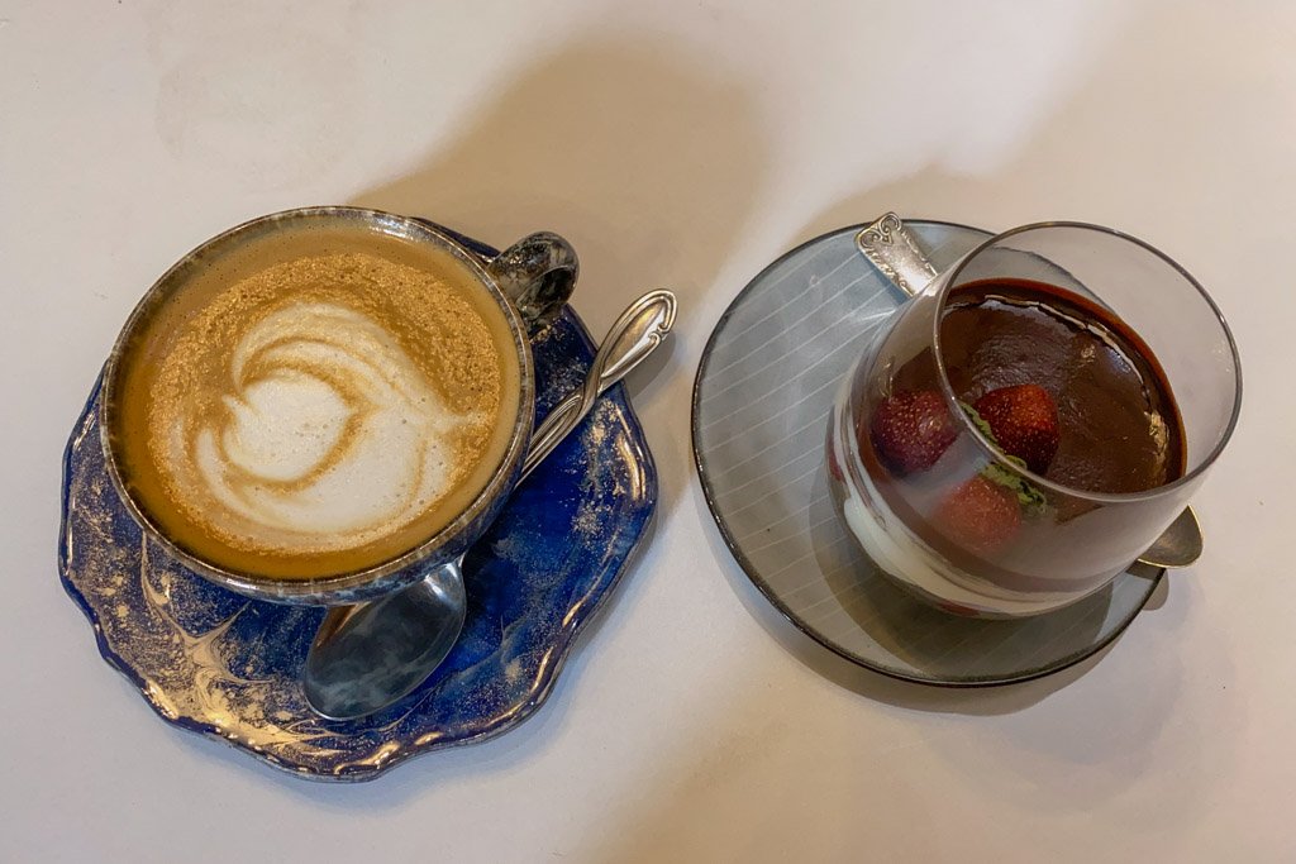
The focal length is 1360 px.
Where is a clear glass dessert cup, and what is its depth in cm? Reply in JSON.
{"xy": [990, 491], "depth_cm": 28.7}
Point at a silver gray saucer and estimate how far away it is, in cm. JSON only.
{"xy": [795, 500], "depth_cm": 34.7}
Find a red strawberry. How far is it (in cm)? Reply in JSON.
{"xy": [913, 430], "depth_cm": 29.8}
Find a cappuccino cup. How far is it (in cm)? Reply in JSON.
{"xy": [329, 397], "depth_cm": 32.4}
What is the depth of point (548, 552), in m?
0.345
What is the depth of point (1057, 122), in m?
0.410
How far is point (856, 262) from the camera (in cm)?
36.8
